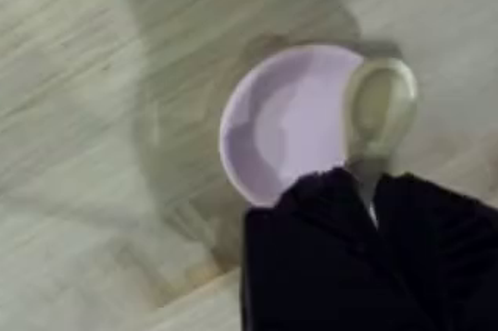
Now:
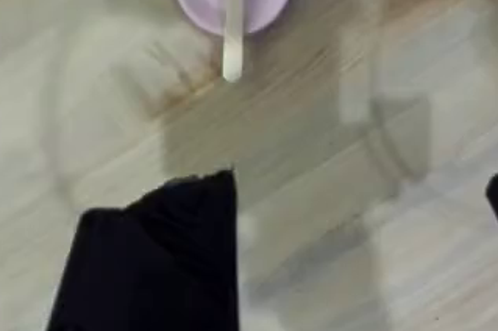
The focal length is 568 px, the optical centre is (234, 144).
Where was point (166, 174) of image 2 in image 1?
out of view
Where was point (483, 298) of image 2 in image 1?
out of view
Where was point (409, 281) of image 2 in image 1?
out of view
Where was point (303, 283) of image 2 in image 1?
out of view
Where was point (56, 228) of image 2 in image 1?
out of view
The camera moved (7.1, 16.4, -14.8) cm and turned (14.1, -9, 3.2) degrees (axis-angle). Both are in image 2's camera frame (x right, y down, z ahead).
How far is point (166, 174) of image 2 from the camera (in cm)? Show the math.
Same point in image 1: out of view, so can't triangulate
Estimated depth ≈ 40.9 cm
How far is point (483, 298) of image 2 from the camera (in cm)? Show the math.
Same point in image 1: out of view, so can't triangulate
Estimated depth ≈ 42.8 cm
